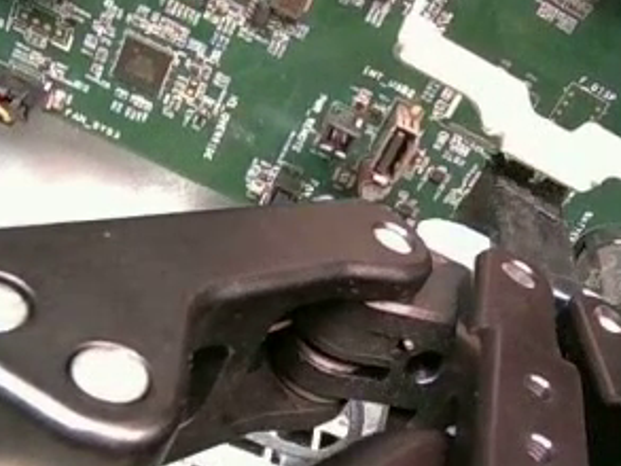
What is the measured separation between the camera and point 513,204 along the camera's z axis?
150mm

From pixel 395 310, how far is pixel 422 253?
0.011 m

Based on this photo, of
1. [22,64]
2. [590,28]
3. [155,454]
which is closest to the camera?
[155,454]

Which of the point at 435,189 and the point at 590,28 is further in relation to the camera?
the point at 435,189

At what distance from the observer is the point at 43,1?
0.196 metres

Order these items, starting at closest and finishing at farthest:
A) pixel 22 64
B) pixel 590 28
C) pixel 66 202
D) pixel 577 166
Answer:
pixel 577 166
pixel 590 28
pixel 22 64
pixel 66 202

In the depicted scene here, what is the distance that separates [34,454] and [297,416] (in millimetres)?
46

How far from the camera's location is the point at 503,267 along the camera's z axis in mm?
121

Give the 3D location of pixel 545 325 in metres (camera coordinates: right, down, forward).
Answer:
(0.031, 0.012, 0.109)

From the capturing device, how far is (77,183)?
23.3cm

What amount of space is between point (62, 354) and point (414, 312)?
0.050 m

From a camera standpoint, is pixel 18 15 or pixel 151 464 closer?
pixel 151 464

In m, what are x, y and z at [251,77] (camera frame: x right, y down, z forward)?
(-0.013, -0.035, 0.198)

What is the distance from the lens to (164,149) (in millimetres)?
210

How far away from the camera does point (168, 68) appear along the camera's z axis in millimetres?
199

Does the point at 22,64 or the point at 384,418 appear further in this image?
the point at 22,64

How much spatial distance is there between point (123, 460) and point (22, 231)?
0.029m

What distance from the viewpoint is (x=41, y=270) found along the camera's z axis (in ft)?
0.270

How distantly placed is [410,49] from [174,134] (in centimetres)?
8.6

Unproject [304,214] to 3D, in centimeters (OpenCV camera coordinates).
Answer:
(0.0, -0.2, 11.2)

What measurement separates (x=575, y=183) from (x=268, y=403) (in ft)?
0.211

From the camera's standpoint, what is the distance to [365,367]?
0.113m

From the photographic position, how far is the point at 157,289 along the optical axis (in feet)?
0.283
